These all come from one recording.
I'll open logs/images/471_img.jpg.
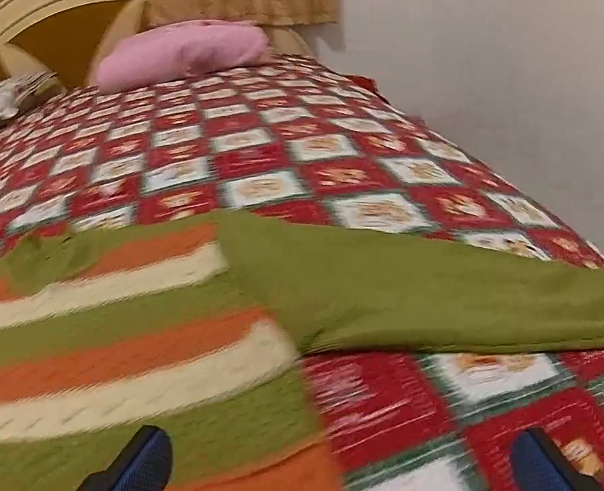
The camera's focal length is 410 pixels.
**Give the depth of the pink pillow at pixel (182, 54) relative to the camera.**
109.2 centimeters.

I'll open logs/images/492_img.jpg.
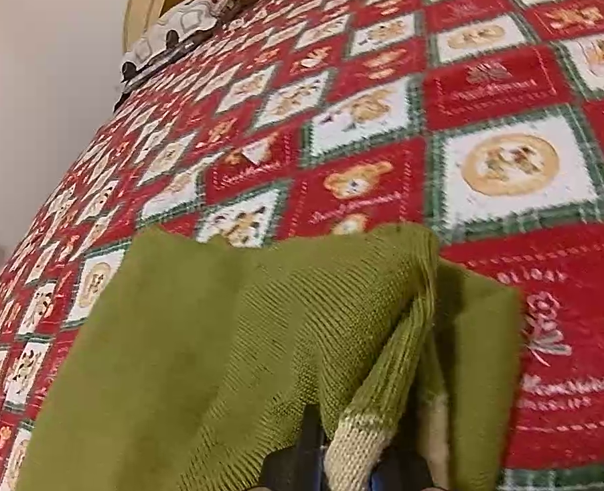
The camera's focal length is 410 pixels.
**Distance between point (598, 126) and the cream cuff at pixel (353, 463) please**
19.2 centimeters.

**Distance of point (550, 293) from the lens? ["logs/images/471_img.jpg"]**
27.0 centimeters.

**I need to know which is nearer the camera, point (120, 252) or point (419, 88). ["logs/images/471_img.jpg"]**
Point (120, 252).

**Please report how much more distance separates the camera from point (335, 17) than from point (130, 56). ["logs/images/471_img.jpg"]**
49.4 centimeters.

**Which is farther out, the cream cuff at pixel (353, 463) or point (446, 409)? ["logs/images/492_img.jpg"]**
Point (446, 409).

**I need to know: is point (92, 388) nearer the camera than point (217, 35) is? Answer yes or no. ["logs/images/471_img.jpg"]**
Yes.

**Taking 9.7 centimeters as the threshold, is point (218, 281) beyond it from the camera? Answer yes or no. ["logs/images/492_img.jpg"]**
Yes.

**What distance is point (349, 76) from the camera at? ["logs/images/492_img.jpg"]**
34.6 centimeters.

